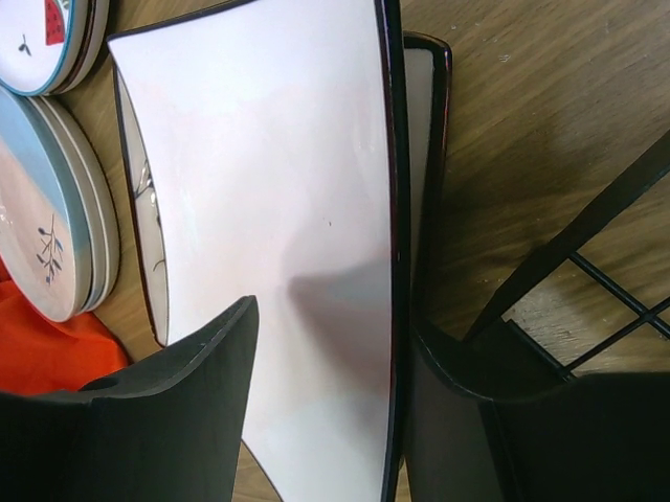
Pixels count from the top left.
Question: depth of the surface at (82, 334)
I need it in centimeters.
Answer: The camera sees the surface at (82, 334) at a depth of 39.9 cm.

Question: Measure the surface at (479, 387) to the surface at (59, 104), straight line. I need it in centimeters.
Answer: The 3D distance between the surface at (479, 387) and the surface at (59, 104) comes to 36.7 cm.

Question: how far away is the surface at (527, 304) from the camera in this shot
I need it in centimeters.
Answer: The camera sees the surface at (527, 304) at a depth of 16.3 cm.

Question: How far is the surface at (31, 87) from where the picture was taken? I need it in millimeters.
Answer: Relative to the camera, the surface at (31, 87) sits at a depth of 287 mm.

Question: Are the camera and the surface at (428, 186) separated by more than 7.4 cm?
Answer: yep

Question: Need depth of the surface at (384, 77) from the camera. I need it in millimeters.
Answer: The surface at (384, 77) appears at a camera distance of 108 mm.

